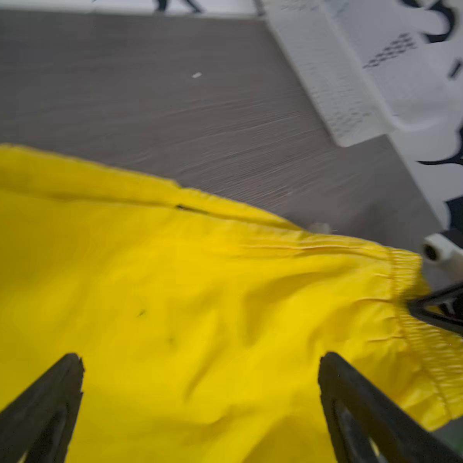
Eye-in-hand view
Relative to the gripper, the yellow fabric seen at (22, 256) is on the left.
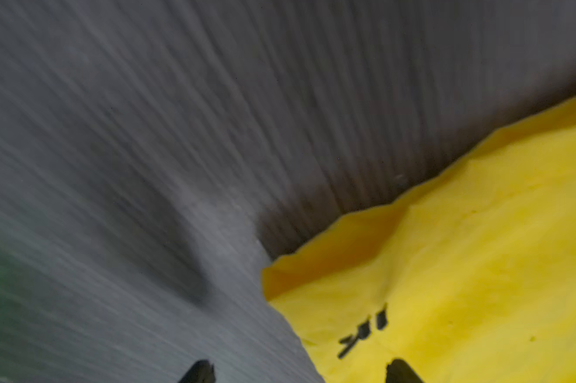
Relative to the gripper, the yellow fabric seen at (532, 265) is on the right.
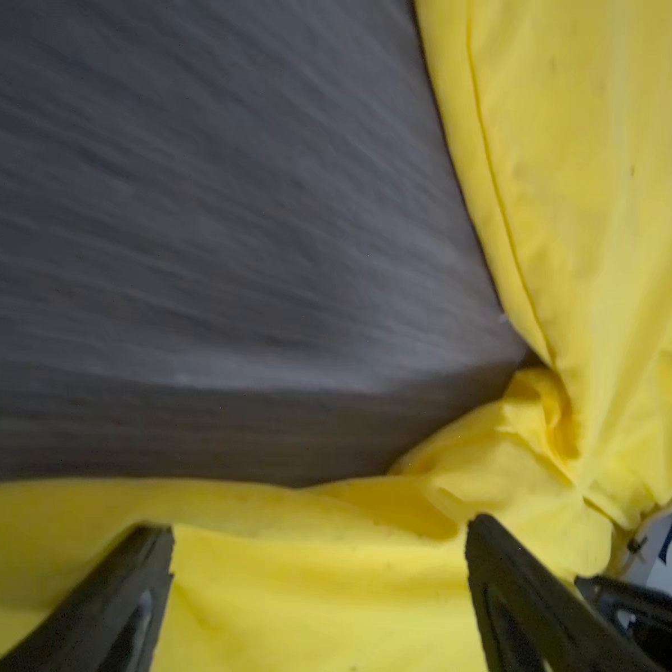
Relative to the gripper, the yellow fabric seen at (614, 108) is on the right.
